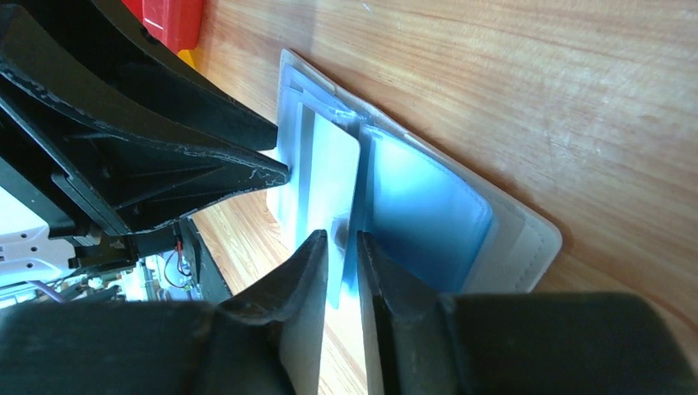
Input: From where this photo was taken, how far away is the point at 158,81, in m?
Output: approx. 0.155 meters
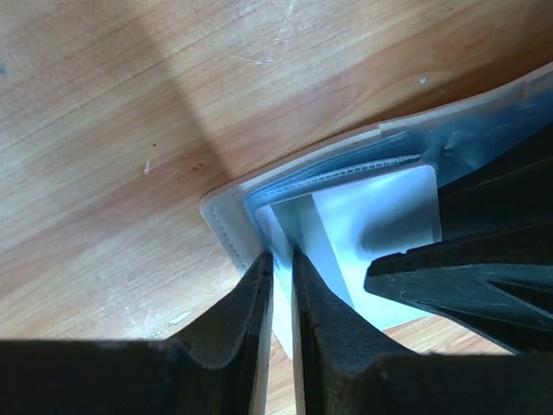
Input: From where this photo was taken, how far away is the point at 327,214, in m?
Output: approx. 0.138 meters
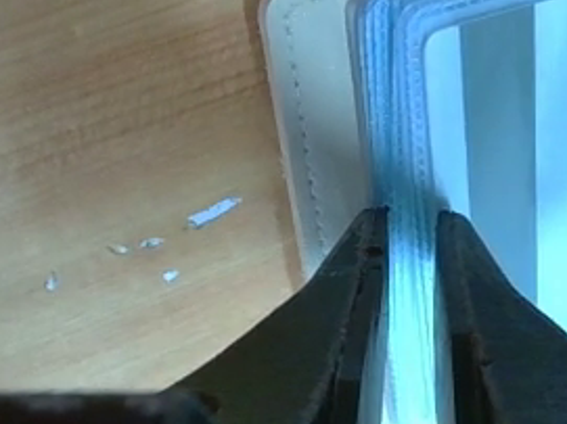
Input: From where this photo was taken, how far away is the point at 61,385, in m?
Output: approx. 0.160 meters
